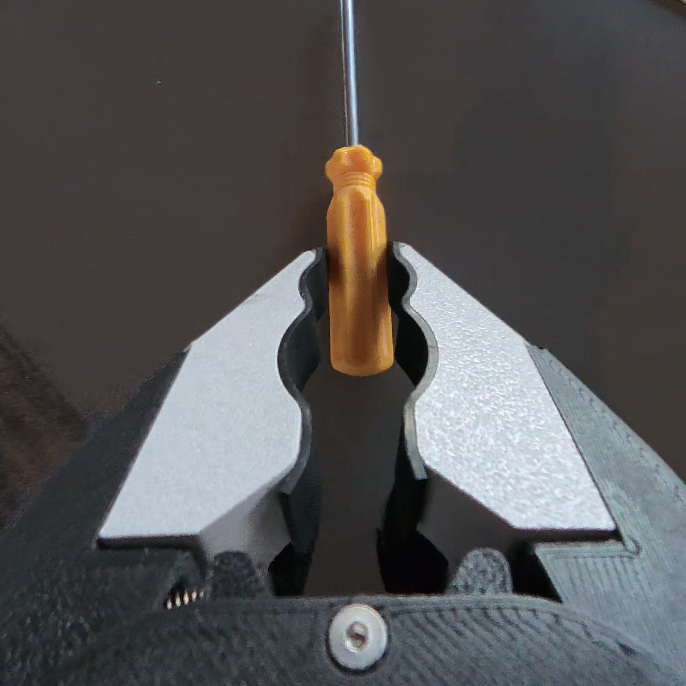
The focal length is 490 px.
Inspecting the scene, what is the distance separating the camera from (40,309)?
0.566 ft

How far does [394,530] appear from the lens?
0.142 meters

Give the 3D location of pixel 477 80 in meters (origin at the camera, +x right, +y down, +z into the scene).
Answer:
(0.046, -0.090, 0.156)

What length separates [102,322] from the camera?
0.168 metres

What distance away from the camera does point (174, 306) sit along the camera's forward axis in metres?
0.164

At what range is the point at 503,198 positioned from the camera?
14.9 cm

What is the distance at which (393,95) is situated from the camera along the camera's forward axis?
16.1 cm

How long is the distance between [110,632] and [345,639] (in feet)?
0.085

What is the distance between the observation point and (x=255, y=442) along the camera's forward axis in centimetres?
7.8

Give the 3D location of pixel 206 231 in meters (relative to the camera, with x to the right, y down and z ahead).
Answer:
(-0.046, -0.039, 0.166)

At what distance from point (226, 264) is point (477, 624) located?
134mm

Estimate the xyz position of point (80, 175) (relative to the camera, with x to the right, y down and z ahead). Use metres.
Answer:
(-0.095, -0.062, 0.178)

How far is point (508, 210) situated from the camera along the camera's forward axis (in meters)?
0.148

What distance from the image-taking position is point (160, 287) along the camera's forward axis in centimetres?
16.6
